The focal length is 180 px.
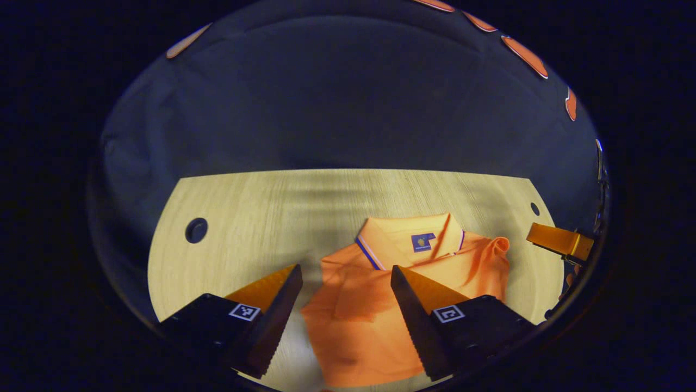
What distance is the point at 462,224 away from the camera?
27.4cm

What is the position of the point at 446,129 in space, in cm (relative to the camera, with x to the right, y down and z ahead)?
(16.4, -13.2, 23.6)

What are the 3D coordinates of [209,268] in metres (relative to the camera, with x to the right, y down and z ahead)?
(-0.218, 0.122, 0.185)

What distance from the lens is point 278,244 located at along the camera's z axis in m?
0.23

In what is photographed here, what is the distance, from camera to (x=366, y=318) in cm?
16.5

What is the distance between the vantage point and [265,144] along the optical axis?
0.25 metres

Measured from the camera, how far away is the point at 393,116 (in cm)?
21.7

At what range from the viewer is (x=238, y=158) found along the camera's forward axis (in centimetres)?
27.4

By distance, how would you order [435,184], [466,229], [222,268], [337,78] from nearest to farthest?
[337,78]
[222,268]
[466,229]
[435,184]

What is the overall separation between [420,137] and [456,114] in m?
0.08

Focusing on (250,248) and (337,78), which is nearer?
(337,78)

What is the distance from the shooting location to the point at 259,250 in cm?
22.2

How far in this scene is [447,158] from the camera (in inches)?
11.91

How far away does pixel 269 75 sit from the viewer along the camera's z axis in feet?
0.47

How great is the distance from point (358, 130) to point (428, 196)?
0.629 feet

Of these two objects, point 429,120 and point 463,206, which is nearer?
point 429,120

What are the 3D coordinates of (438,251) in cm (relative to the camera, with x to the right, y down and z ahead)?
(13.7, 9.1, 22.9)

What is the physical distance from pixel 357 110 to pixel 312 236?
8.34 inches

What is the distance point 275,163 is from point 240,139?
0.289 feet

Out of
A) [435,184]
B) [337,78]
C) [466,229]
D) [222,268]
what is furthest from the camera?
[435,184]

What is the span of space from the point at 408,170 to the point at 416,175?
0.02 m

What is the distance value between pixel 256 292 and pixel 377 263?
166mm
